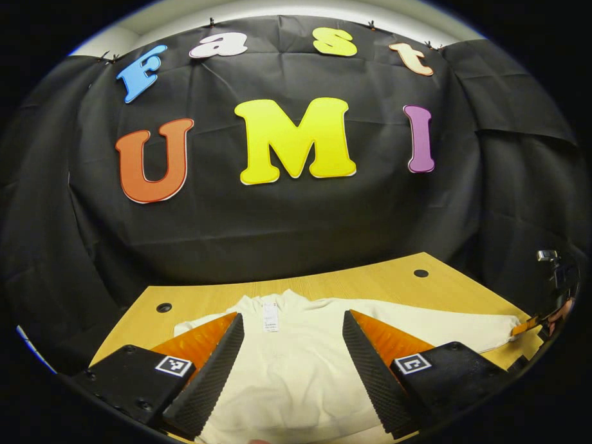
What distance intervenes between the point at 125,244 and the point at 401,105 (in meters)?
1.174

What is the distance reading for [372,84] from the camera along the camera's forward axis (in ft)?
1.817

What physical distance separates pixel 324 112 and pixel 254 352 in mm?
761

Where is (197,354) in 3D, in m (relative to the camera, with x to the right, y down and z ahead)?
(-0.052, 0.078, 0.077)

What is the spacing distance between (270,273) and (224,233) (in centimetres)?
22.9

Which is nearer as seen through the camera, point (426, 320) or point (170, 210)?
point (426, 320)

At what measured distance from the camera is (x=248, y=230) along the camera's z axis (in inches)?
25.49

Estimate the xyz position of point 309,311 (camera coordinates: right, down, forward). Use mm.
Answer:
(33, 256, 477)

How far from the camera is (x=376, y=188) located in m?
0.657

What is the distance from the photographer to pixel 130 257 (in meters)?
0.580

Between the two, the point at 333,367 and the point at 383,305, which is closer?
the point at 333,367

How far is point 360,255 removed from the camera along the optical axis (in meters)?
0.733

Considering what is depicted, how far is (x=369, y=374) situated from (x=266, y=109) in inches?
27.35

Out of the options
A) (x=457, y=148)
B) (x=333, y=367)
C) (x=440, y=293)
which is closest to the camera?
(x=333, y=367)

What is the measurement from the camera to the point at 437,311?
1.299ft

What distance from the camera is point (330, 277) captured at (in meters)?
0.662

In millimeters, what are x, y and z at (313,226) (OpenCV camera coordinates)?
(58, 18, 673)

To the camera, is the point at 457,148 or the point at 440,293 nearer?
the point at 440,293

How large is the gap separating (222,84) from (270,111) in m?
0.212

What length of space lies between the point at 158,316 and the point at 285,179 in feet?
2.047

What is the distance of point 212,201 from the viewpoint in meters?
0.604

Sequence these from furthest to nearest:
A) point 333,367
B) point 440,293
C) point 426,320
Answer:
point 440,293
point 426,320
point 333,367

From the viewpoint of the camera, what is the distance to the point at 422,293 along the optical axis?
19.70 inches
